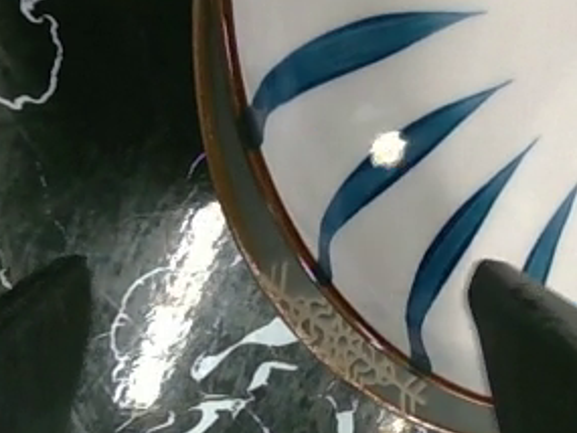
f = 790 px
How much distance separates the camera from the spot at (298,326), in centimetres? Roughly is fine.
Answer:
About 17 cm from the camera.
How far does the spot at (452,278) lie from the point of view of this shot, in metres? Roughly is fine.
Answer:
It's 0.16 m away.
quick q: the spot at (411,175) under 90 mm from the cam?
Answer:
No.
